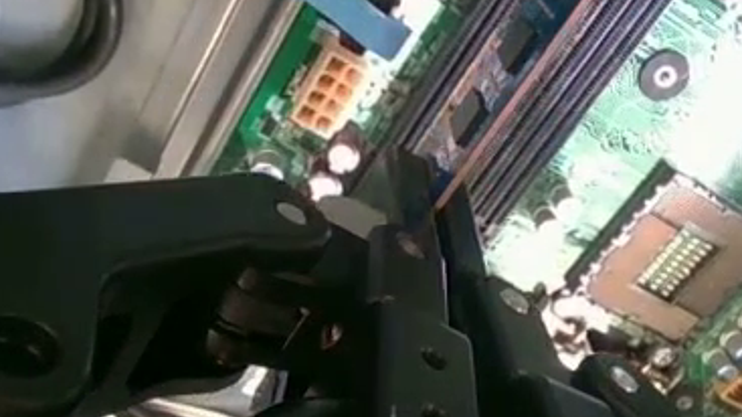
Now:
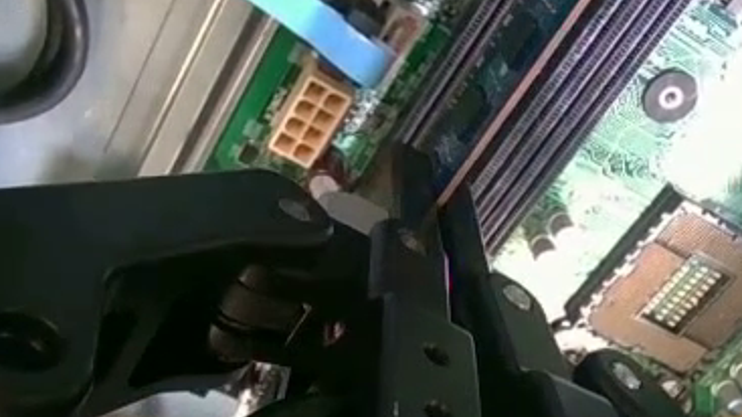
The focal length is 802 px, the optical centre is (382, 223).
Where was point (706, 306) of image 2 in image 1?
[697, 276]
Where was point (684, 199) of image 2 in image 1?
[677, 173]
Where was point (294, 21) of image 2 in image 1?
[316, 0]
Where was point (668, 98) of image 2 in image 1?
[662, 77]
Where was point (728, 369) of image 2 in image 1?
[718, 338]
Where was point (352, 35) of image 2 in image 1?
[371, 12]
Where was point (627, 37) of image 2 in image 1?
[625, 18]
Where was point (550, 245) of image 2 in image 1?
[552, 216]
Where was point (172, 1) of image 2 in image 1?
out of view
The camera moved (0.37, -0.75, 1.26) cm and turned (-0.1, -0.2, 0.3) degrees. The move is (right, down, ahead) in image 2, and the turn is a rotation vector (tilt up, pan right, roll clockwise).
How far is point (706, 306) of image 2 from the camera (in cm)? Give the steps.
Match in image 1: (697, 276)
Lens distortion: small
Without the rotation = (697, 276) rotated by (0.1, 0.2, -0.3) degrees = (700, 273)
Disparity in y = 273 - 306 = -33 px
Pixels from centre = 273 - 223 = 50 px
Depth = (focal length * move down - pixels from centre * move ahead) / disparity = (802 * (-0.75) - 50 * 1.26) / (-33) = (-601.5 - 63) / (-33) = -664.5 / (-33) = 20.1 cm
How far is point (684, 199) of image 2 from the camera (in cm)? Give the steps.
Match in image 1: (677, 173)
Lens distortion: small
Without the rotation = (677, 173) rotated by (0.1, 0.2, -0.3) degrees = (680, 170)
Disparity in y = 170 - 199 = -29 px
Pixels from centre = 170 - 223 = -53 px
Depth = (focal length * move down - pixels from centre * move ahead) / disparity = (802 * (-0.75) - (-53) * 1.26) / (-29) = (-601.5 - (-66.78)) / (-29) = -534.72 / (-29) = 18.4 cm
